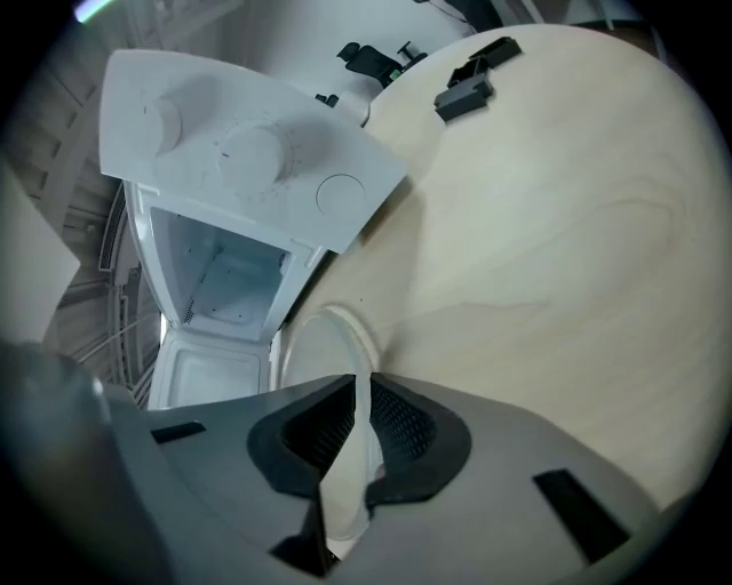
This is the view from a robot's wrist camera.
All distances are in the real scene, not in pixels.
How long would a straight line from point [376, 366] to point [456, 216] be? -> around 0.115m
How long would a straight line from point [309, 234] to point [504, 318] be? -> around 0.145m
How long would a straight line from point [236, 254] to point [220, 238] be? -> around 0.064m
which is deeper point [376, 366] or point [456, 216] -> point [376, 366]
